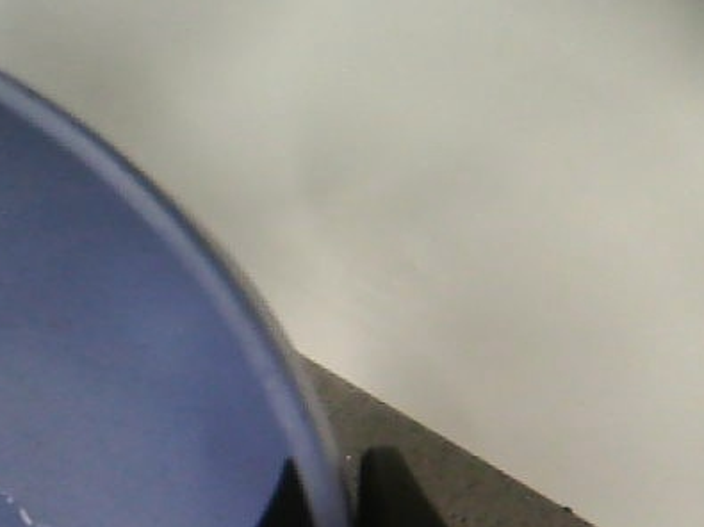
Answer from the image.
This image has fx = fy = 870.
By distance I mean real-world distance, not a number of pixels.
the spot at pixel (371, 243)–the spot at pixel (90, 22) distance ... 141 mm.
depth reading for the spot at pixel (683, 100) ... 272 mm.
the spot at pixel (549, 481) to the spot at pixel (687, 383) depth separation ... 79 mm.
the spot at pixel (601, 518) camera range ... 436 mm.
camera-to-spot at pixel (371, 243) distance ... 366 mm.
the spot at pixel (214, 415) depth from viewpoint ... 149 mm.
